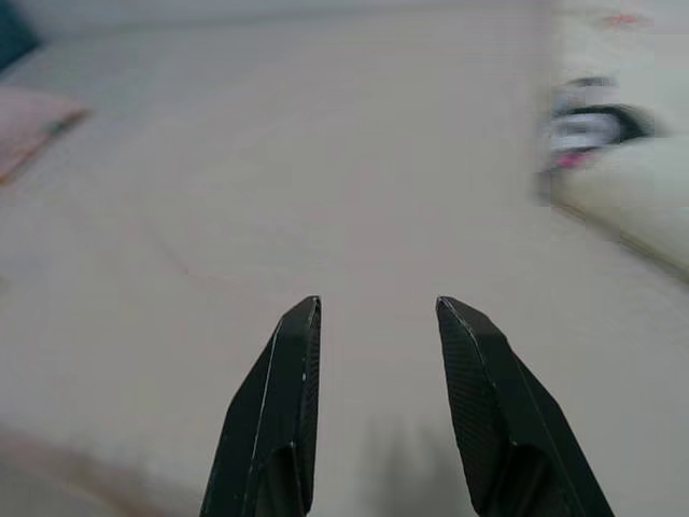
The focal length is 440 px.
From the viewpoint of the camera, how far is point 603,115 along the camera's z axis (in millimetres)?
435

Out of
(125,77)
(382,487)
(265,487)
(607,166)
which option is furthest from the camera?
(125,77)

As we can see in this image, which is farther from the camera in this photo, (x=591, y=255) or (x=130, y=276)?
(x=130, y=276)

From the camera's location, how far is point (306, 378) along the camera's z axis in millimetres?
79

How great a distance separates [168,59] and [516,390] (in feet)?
3.277

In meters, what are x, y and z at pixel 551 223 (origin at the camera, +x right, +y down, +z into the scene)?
(0.205, -0.029, 0.433)

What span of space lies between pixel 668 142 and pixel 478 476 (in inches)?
15.93

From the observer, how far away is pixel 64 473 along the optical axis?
382 millimetres

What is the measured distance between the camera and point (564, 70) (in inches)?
20.66

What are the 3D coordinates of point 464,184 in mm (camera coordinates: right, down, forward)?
(135, -76, 493)

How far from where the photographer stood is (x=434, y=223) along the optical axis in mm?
466

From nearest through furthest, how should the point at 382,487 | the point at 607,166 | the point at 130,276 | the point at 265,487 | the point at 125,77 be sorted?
the point at 265,487 < the point at 382,487 < the point at 607,166 < the point at 130,276 < the point at 125,77

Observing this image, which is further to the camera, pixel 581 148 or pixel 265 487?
pixel 581 148

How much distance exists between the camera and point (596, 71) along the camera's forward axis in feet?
1.609

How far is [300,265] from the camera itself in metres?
0.467

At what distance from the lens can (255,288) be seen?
18.10 inches

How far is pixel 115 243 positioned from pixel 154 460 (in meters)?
0.292

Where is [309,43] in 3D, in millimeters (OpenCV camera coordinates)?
(-65, -393, 824)

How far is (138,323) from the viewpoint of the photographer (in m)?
0.463

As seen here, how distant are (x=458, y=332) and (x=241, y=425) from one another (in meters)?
0.050

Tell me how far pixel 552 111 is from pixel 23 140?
33.40 inches

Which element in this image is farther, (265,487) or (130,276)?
(130,276)

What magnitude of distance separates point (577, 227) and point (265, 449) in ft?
1.422
